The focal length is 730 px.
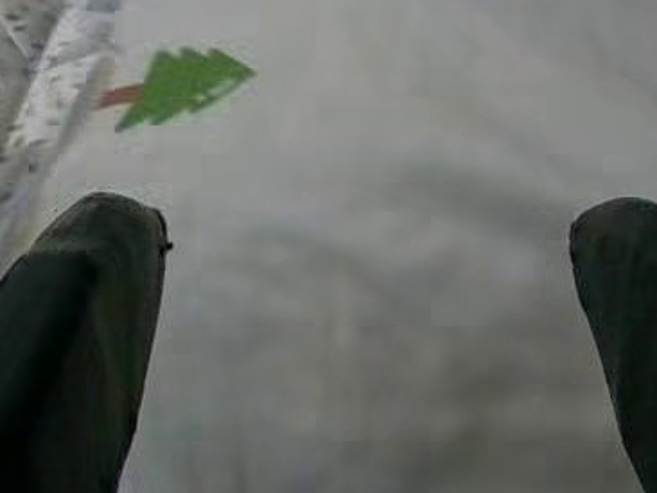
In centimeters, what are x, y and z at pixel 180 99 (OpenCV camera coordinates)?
(-5.0, -4.9, 24.1)

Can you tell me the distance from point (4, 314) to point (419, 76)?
0.576 ft

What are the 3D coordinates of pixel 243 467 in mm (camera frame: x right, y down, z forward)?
(-25, 64, 219)

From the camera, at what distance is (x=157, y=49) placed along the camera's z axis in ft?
0.862

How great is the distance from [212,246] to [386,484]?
0.278 feet

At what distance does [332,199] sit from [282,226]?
0.017 m

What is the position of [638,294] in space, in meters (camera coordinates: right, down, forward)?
(0.036, 0.006, 0.088)

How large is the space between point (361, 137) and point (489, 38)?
2.12 inches

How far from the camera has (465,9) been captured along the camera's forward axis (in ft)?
0.769

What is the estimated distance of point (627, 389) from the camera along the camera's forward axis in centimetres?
9.3

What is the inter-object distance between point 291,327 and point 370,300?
2.4 centimetres

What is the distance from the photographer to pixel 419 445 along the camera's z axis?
21.3cm

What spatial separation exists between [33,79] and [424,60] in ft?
0.974

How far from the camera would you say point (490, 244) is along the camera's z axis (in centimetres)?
20.1

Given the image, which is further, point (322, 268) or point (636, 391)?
point (322, 268)

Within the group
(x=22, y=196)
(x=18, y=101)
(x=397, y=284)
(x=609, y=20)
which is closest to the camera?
(x=397, y=284)

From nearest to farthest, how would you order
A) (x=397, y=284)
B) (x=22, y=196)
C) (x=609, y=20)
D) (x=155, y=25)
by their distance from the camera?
(x=397, y=284), (x=609, y=20), (x=155, y=25), (x=22, y=196)

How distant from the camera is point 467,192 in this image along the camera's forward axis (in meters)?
0.204

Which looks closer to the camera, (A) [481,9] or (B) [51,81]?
(A) [481,9]

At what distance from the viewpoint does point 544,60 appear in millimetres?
221

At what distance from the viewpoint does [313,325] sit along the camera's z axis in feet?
0.691

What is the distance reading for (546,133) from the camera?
20.7 centimetres

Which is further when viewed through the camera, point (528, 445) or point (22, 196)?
point (22, 196)
